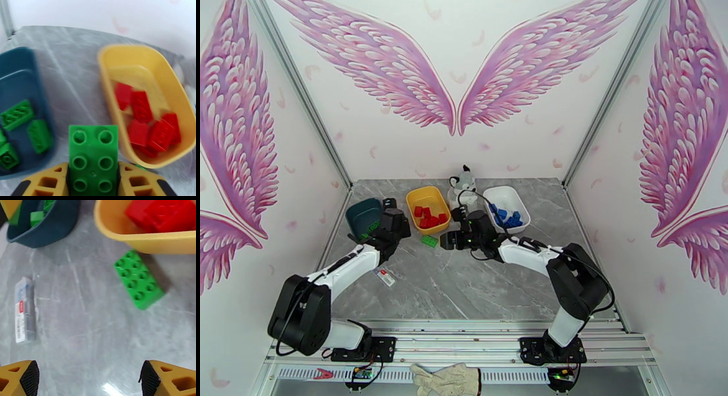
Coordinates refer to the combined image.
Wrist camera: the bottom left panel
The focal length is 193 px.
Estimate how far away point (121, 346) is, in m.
0.208
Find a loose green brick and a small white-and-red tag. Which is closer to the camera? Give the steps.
Loose green brick: pixel (139, 279), depth ≈ 19.8 cm
Small white-and-red tag: pixel (22, 308), depth ≈ 32.8 cm
Compare the depths: 19.8 < 32.8
Answer: loose green brick
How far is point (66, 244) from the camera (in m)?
0.330
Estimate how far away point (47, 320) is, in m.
0.302
